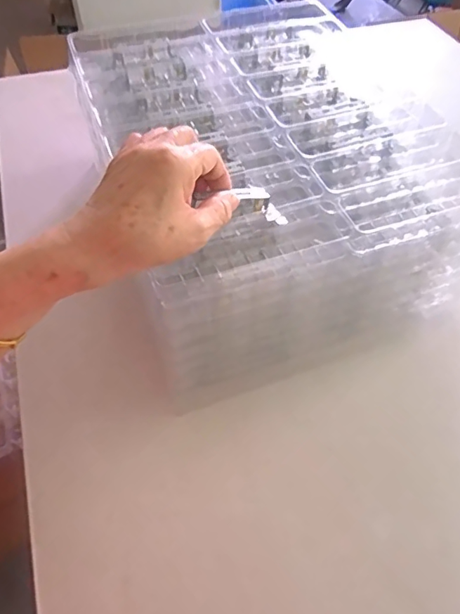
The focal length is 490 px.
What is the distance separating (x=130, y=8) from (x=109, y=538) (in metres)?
2.100

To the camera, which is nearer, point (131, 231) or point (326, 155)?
point (131, 231)

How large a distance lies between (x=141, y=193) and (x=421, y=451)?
1.152 feet

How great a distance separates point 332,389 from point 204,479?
0.506 ft

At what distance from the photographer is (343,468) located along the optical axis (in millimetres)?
459

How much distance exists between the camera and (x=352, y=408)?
1.624 feet

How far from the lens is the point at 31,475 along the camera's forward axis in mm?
449

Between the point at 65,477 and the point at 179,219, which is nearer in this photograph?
the point at 179,219

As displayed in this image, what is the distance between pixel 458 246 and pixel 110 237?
33.7 centimetres

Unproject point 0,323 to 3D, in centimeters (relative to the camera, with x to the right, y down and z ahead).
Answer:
(-15.2, 1.0, 33.0)

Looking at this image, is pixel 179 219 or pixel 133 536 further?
pixel 133 536

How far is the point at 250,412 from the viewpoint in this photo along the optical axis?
0.491m

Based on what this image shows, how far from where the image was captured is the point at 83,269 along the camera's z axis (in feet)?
1.061

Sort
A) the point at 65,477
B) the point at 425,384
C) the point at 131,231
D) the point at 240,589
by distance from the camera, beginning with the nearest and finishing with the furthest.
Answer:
1. the point at 131,231
2. the point at 240,589
3. the point at 65,477
4. the point at 425,384

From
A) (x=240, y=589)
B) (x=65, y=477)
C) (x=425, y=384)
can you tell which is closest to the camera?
(x=240, y=589)

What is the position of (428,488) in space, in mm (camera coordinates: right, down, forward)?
(179, 162, 448)

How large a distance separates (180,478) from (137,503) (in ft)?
0.138

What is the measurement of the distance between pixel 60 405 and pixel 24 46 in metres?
1.702

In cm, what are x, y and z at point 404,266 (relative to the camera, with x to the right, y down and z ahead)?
(16.2, -3.7, 45.1)

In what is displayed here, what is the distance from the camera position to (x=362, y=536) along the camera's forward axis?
423mm

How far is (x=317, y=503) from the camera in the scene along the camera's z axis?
1.447 feet

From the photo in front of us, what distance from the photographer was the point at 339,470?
45.8 cm

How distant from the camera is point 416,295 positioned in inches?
19.86
